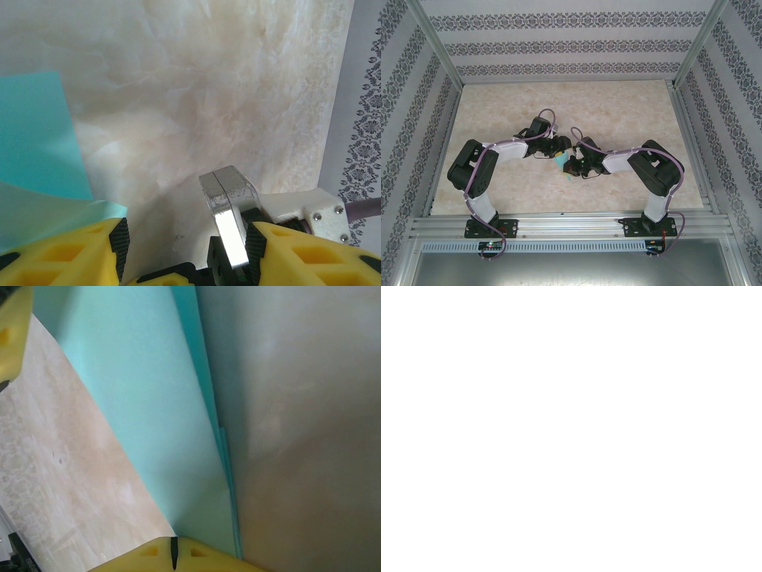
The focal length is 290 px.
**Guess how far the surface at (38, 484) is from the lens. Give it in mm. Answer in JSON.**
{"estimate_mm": 217}

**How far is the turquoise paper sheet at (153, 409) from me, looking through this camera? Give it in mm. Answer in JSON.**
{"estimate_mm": 79}

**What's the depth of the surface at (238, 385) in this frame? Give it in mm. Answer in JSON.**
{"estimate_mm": 62}

